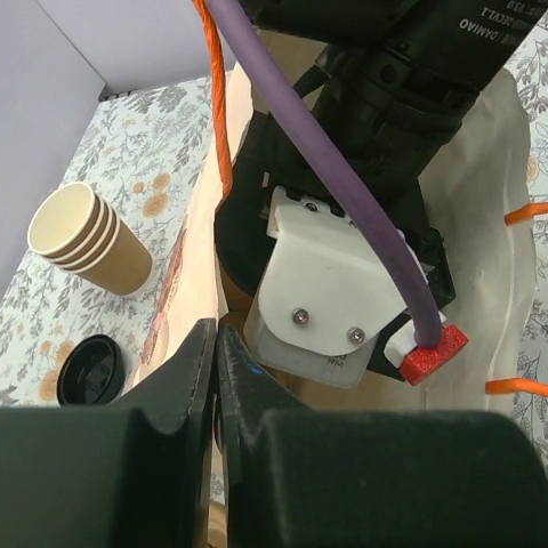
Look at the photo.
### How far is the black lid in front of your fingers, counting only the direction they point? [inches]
6.0

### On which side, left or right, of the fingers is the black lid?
left

